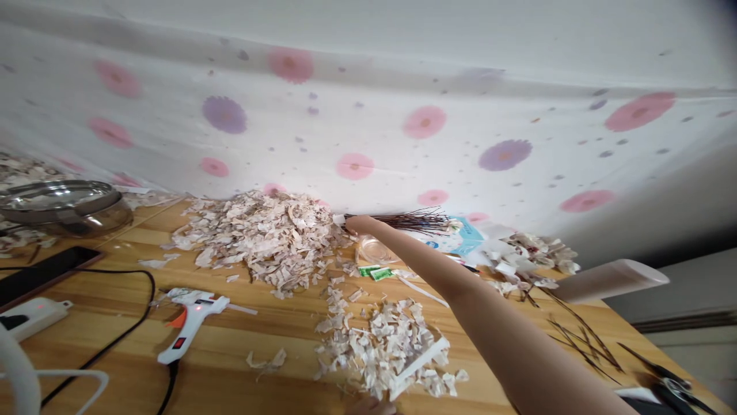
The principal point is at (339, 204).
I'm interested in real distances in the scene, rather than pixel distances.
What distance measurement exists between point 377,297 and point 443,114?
50.7 centimetres

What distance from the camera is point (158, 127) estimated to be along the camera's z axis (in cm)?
41.7

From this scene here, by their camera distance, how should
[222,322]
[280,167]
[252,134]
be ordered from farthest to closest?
[280,167]
[252,134]
[222,322]

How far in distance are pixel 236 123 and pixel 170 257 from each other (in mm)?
423

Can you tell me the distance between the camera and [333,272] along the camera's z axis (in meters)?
0.423

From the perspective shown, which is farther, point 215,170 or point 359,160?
point 215,170

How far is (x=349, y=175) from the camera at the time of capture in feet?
1.561

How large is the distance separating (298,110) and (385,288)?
1.746 ft

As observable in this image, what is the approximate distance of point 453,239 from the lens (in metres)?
0.473

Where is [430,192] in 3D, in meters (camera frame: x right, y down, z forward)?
(0.249, -0.042, 0.496)

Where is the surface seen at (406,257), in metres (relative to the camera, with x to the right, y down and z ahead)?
(0.121, 0.126, 0.325)

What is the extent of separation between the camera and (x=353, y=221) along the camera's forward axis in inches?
18.75

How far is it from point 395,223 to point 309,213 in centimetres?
24.1

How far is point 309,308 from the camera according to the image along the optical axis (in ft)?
1.152

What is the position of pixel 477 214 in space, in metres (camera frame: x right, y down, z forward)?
(0.412, 0.040, 0.543)

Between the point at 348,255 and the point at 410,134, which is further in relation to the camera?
the point at 348,255

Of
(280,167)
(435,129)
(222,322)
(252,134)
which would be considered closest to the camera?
(222,322)

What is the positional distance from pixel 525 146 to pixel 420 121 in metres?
0.239

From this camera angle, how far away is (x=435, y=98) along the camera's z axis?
329mm

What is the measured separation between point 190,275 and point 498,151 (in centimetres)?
74.1

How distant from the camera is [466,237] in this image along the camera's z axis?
0.478m

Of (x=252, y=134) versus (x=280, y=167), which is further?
(x=280, y=167)

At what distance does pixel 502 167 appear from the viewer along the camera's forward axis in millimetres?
423
